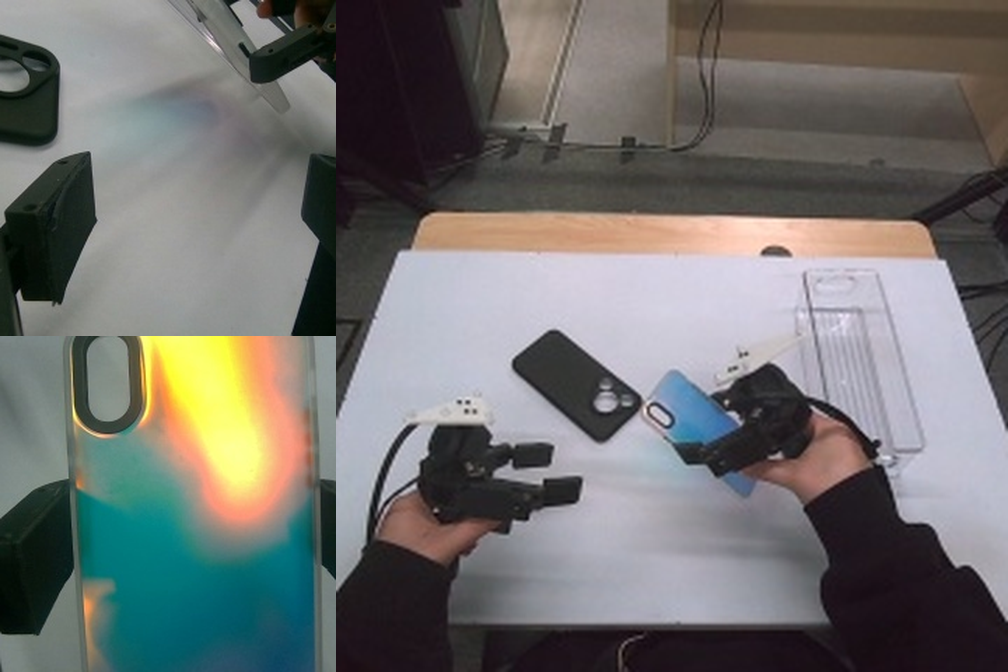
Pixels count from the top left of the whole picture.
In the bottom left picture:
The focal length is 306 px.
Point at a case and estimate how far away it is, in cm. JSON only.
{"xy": [192, 546], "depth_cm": 8.1}
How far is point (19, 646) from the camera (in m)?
0.167
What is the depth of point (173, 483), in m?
0.081
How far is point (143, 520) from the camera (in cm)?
8.1
